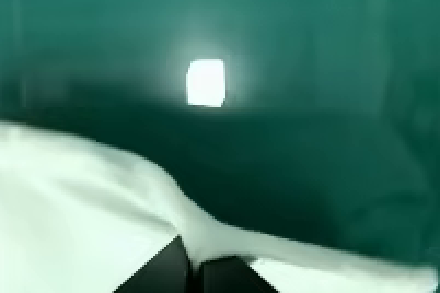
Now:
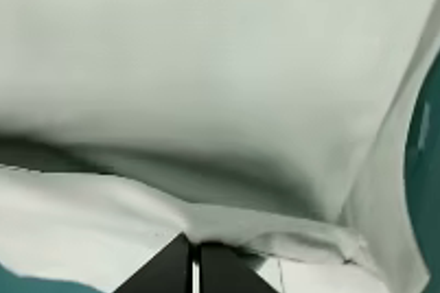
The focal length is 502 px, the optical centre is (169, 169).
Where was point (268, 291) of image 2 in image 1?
on the gripper
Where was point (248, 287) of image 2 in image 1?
on the gripper
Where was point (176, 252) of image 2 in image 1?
on the gripper
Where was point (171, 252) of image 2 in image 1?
on the gripper
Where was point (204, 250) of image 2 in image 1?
on the gripper
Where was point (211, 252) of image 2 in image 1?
on the gripper
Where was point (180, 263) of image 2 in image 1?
on the gripper
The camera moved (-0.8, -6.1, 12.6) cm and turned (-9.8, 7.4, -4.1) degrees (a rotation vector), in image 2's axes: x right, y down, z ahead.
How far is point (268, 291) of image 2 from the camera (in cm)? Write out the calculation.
Same point in image 1: it moves with the camera, so can't triangulate
Estimated depth ≈ 11.8 cm
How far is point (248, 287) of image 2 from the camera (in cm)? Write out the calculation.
Same point in image 1: it moves with the camera, so can't triangulate
Estimated depth ≈ 12.0 cm
